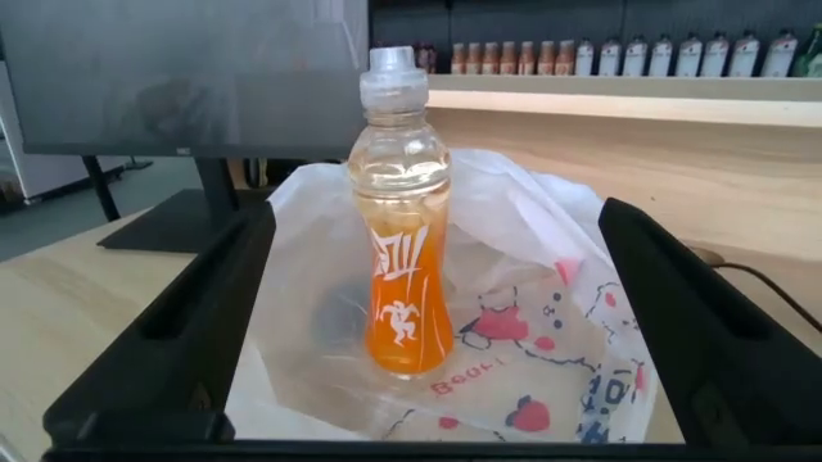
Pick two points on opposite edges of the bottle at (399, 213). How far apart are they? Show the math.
Real size: about 21.6 cm
Edge pixels: (397, 47), (402, 377)
Size in pixels = sqrt((402 - 397)^2 + (377 - 47)^2) = 330 px
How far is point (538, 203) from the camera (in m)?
0.331
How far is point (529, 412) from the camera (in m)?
0.286
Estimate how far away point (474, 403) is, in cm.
29.5
